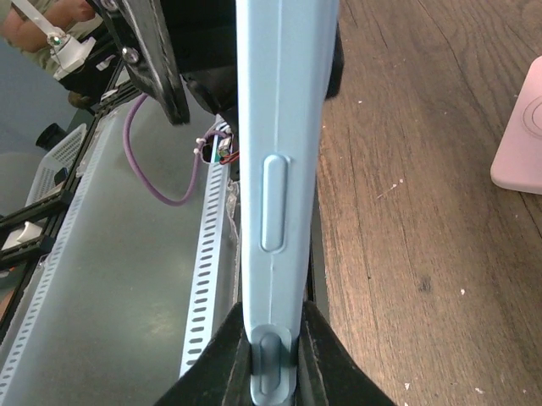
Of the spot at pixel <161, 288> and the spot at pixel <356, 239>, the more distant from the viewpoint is the spot at pixel <161, 288>.
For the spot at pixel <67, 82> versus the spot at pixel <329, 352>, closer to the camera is the spot at pixel <329, 352>.
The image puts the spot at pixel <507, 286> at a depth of 25 cm.
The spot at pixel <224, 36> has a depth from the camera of 16 cm.
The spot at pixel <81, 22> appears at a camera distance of 129 cm.
